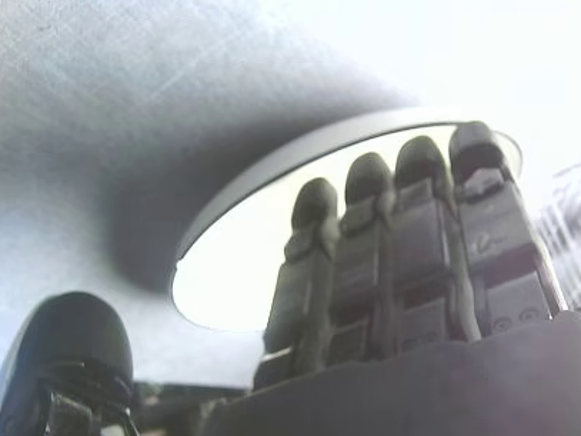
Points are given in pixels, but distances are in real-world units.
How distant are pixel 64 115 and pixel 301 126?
8.6cm

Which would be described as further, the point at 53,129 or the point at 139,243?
the point at 139,243

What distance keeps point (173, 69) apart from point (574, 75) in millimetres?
196

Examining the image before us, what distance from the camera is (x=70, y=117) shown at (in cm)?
15.5

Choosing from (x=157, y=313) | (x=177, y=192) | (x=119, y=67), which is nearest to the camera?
(x=119, y=67)

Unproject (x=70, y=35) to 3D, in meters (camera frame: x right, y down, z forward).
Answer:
(-0.057, -0.047, 0.135)

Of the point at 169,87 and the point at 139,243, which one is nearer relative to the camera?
the point at 169,87

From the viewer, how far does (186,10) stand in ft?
0.463

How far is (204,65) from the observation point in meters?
0.158

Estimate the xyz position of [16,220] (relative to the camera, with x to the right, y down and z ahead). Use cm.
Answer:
(-10.2, 0.2, 18.4)

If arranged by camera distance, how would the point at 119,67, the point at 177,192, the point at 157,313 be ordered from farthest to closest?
the point at 157,313 > the point at 177,192 > the point at 119,67

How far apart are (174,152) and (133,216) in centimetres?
4.0

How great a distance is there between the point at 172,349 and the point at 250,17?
274 millimetres

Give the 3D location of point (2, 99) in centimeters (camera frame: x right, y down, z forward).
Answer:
(-8.0, -3.2, 14.2)

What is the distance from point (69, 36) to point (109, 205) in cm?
7.5

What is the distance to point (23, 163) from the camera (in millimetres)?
164

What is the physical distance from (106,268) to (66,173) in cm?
7.0

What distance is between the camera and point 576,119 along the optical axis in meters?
0.274

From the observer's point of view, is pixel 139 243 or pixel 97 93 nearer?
pixel 97 93

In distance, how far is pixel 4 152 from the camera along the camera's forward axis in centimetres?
15.7

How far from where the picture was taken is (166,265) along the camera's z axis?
24.9 centimetres

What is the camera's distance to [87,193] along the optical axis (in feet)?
0.609

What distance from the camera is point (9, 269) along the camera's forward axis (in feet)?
0.676
